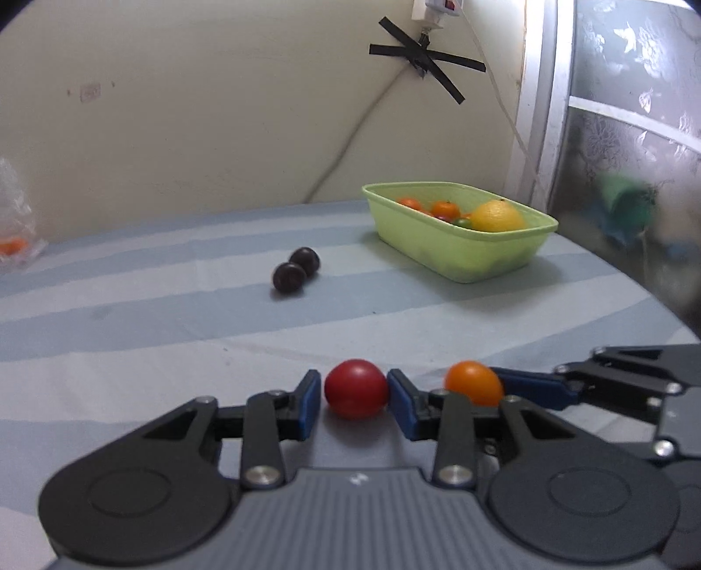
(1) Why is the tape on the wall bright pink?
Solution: The tape on the wall is actually black, not pink.
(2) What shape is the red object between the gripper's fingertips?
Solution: It is round, like a small ball.
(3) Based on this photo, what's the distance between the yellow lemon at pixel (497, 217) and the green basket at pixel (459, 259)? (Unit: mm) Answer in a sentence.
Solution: My estimate is 72 mm.
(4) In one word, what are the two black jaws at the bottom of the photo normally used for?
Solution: Gripping
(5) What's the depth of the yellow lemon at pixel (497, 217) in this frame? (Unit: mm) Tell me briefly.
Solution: Approximately 286 mm.
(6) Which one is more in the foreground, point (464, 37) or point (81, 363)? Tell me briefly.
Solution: Should be point (81, 363).
